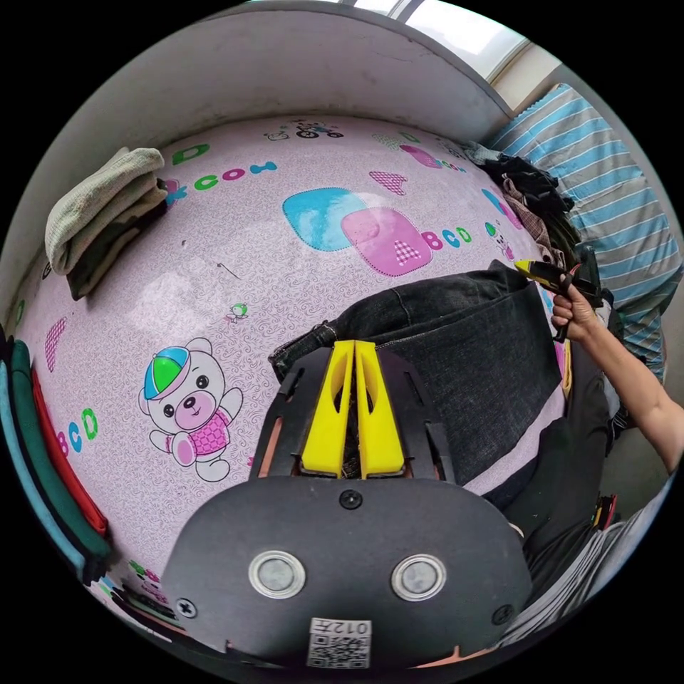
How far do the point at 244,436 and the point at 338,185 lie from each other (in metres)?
0.468

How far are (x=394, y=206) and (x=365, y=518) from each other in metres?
0.479

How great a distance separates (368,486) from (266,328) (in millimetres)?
225

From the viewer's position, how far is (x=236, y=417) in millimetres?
205

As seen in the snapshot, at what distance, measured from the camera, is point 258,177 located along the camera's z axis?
0.956 feet

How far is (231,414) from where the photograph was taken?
205 millimetres

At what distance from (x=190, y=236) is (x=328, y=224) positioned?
23.1 centimetres

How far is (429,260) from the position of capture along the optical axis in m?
0.342

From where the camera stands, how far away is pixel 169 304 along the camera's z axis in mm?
206

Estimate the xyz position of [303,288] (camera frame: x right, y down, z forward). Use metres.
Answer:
(-0.059, -0.080, 0.262)

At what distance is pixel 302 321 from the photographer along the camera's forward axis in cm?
25.2

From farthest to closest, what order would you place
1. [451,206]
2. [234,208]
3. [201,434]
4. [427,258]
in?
1. [451,206]
2. [427,258]
3. [234,208]
4. [201,434]

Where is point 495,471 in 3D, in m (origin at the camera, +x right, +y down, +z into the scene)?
(0.292, 0.241, 0.278)

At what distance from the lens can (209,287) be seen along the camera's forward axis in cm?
22.7

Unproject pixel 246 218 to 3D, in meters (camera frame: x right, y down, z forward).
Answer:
(-0.164, -0.212, 0.264)

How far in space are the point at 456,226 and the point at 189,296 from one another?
579mm

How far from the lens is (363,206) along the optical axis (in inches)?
13.10

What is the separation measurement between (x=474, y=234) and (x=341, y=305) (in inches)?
18.18

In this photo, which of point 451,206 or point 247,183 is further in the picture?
point 451,206

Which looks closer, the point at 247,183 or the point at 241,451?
the point at 241,451

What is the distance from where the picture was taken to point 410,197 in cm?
38.6

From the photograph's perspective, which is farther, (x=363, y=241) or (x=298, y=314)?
(x=363, y=241)

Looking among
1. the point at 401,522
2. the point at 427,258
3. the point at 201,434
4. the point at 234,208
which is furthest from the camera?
the point at 427,258
